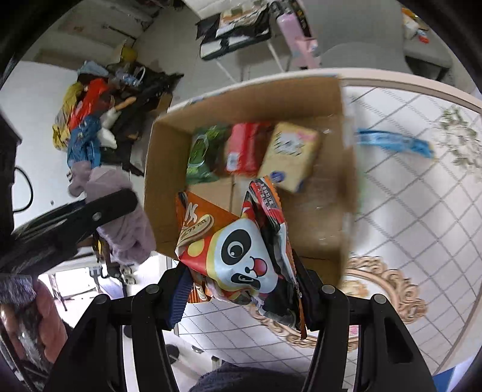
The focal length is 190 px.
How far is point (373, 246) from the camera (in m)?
0.233
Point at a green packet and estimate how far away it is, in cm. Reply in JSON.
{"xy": [206, 153], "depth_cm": 32.4}
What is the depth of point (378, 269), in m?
0.225
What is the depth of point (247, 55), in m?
1.122
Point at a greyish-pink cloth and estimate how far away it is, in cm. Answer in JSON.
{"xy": [129, 236], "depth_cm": 13.2}
